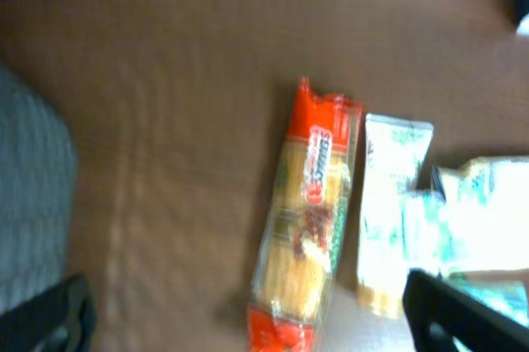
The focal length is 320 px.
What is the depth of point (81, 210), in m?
0.337
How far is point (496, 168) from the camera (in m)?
0.361
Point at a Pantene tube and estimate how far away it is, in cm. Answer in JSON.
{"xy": [398, 137], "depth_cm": 36.2}
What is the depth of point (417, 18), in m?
0.401
